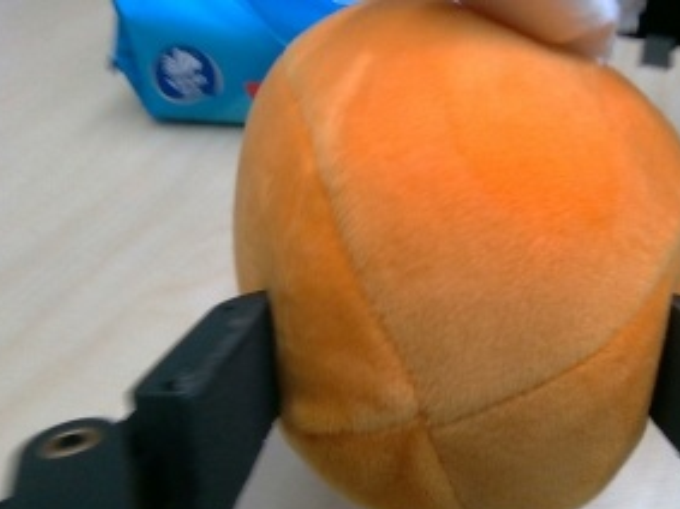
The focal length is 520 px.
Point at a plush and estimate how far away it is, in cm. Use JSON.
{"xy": [474, 210], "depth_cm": 7.0}
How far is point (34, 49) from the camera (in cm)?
34.8
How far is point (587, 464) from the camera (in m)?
0.08
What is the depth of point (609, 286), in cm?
7.2
